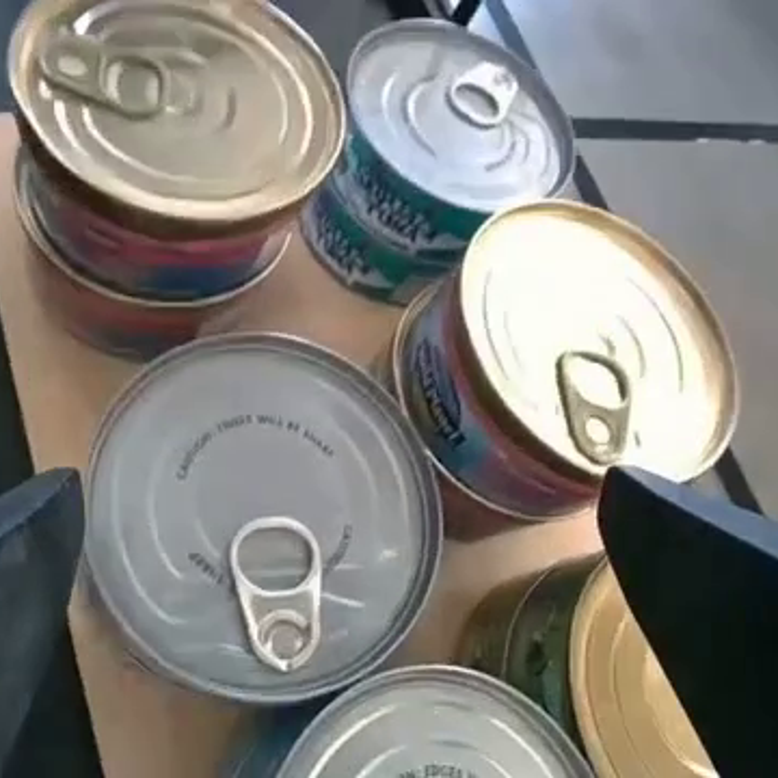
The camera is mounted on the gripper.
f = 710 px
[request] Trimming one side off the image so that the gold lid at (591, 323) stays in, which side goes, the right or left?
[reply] left
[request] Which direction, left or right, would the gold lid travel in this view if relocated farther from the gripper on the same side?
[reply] right
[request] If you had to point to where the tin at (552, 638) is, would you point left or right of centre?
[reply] right
